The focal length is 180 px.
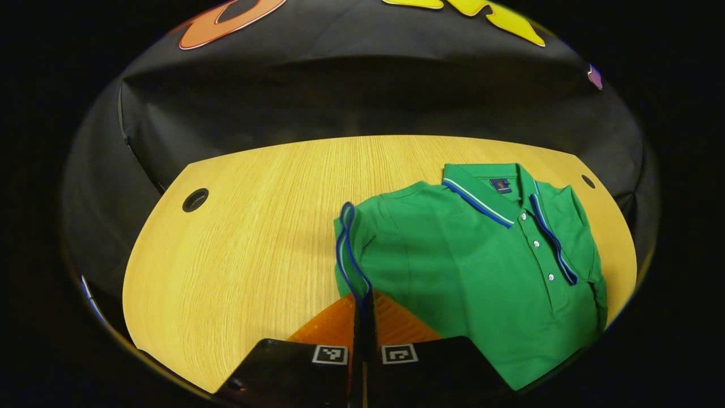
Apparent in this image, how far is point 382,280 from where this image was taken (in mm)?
137

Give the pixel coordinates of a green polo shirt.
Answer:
(481, 266)

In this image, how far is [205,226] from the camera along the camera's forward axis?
16.4cm

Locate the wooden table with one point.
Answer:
[249,243]

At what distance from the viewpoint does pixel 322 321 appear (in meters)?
0.09

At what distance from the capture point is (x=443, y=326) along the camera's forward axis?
106mm
